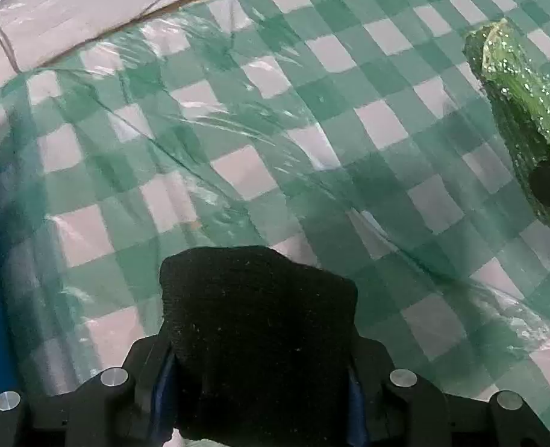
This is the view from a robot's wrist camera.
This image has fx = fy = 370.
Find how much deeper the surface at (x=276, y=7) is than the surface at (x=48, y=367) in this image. About 9.1 cm.
